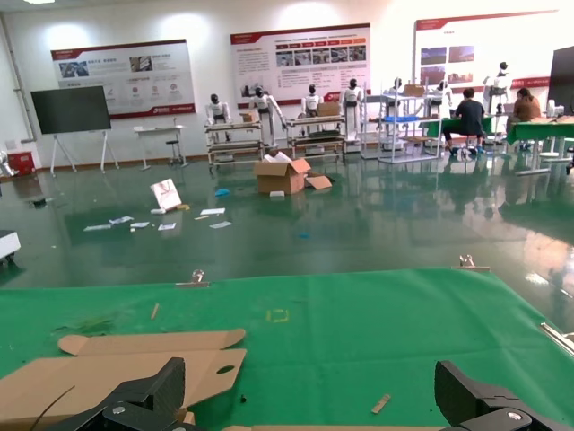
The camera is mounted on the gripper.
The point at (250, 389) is 0 inches above the table.
